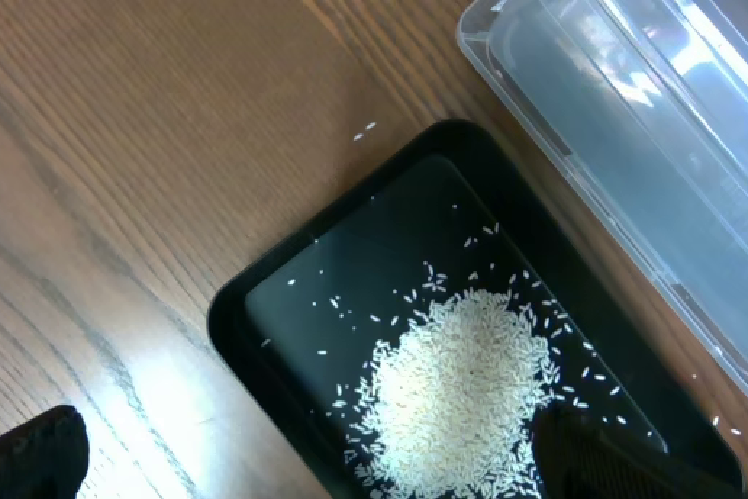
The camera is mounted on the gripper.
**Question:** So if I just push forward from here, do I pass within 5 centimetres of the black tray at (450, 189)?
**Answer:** nope

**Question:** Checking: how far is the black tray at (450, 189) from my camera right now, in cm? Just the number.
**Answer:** 28.9

